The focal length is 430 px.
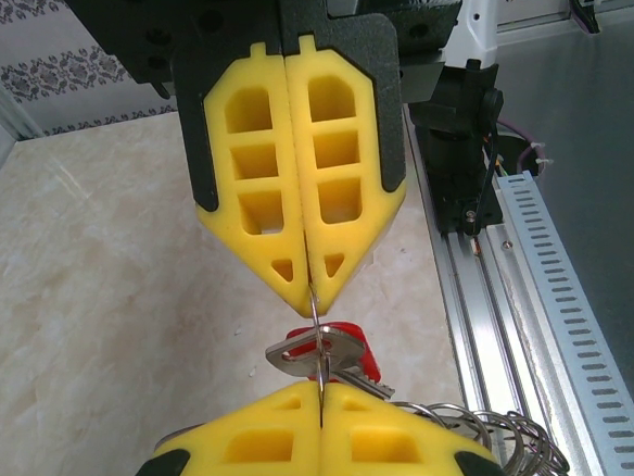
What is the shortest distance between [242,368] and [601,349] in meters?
0.33

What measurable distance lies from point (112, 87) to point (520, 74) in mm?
700

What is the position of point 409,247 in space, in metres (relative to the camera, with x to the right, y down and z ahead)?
(0.103, 0.010, 0.475)

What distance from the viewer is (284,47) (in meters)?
0.10

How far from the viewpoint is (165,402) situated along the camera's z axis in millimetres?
420

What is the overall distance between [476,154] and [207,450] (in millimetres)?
470

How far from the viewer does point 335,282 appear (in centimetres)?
10.6

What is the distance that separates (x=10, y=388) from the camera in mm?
467

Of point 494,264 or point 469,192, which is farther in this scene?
point 469,192

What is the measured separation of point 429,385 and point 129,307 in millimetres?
351

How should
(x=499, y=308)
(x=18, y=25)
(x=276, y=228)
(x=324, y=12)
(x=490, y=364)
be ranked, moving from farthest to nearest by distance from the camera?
(x=18, y=25) > (x=499, y=308) > (x=490, y=364) > (x=276, y=228) > (x=324, y=12)

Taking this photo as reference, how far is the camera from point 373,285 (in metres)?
0.45

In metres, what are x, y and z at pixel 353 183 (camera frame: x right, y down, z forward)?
(0.009, -0.013, 0.104)

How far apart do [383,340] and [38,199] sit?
597 millimetres

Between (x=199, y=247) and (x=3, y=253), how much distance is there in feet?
1.03

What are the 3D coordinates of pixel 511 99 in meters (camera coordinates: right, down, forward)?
(0.268, -0.190, 0.587)

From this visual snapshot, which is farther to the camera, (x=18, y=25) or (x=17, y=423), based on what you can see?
(x=18, y=25)

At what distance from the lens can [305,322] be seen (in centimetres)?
44.5

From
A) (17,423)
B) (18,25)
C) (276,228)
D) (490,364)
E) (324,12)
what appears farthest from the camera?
(18,25)

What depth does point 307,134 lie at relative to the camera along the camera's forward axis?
10.0 cm

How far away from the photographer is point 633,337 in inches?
14.43

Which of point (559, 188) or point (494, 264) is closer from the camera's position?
point (494, 264)

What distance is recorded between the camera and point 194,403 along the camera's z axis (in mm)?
413
